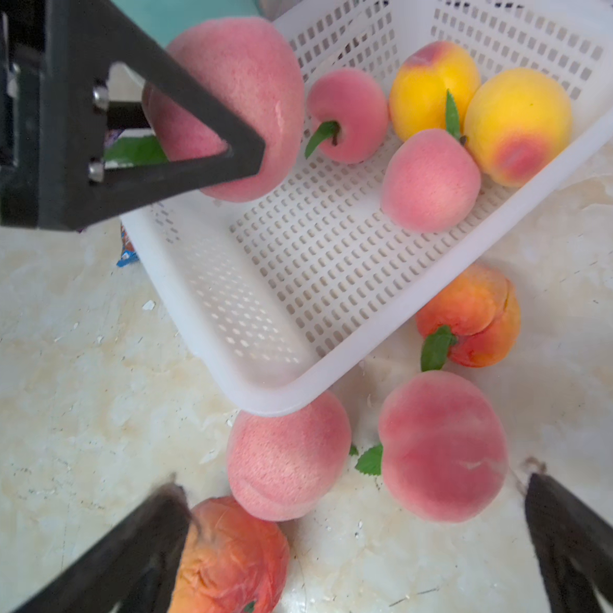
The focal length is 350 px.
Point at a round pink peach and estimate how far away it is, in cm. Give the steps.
Pixel: (441, 432)
Endpoints: (384, 450), (505, 442)
Size in pixels = sqrt((505 - 384)**2 + (450 - 442)**2) = 121 px
Real size ~ 7.1 cm
Distance = focal length * real size / size in pixels = 350 * 7.1 / 121 = 20.5 cm
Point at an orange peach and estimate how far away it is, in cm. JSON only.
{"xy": [237, 553], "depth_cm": 20.4}
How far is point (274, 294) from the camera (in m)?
0.324
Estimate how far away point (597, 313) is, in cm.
28.0
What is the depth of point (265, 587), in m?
0.211
